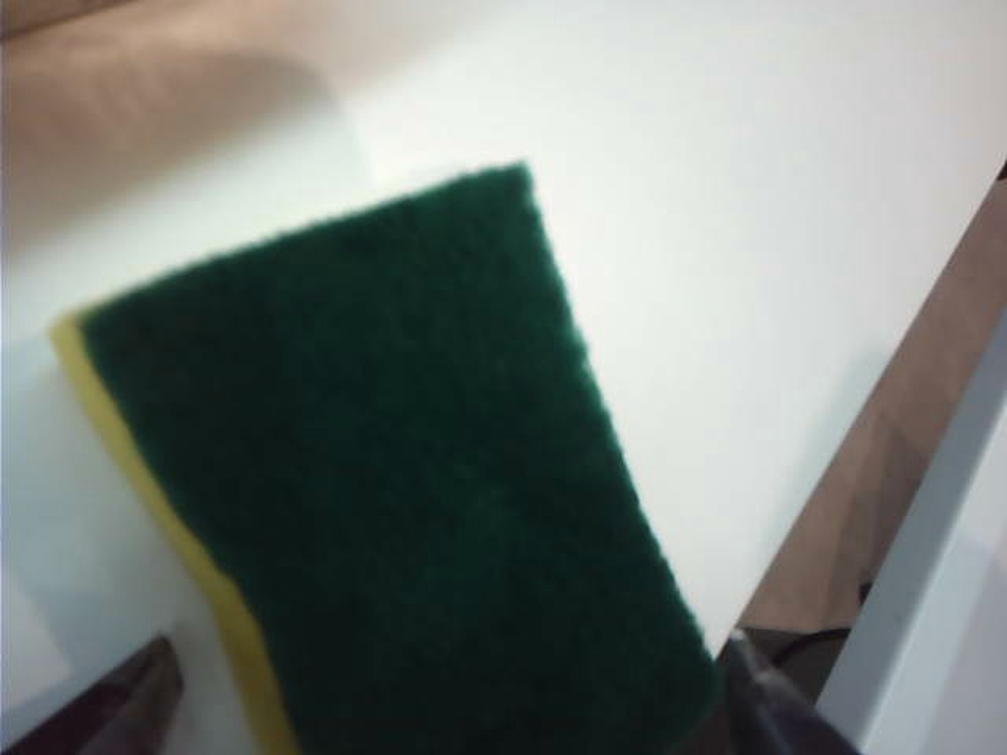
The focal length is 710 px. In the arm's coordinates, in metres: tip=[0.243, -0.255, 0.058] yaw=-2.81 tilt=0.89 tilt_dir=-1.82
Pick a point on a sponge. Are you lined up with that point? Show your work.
Sponge: at (394, 471)
Spot straight below the gripper: (363, 635)
Error right in the image ≈ 0.003 m
Error up in the image ≈ 0.027 m
Image right, in the arm's axes = (cos(yaw), sin(yaw)) = (cos(-2.81), sin(-2.81)) = (-0.946, -0.326)
Image up, in the arm's axes = (-sin(yaw), cos(yaw)) = (0.326, -0.946)
Move = error right × image right + error up × image up = 0.003 × (-0.946, -0.326) + 0.027 × (0.326, -0.946) = (0.006, -0.027) m
Target = tip + move = (0.243, -0.255) + (0.006, -0.027) = (0.249, -0.282) m
Length of the move = √(0.006² + (-0.027)²) = 0.028 m
Lined up (within 0.02 m)? 0.028 ≥ 0.02, so no
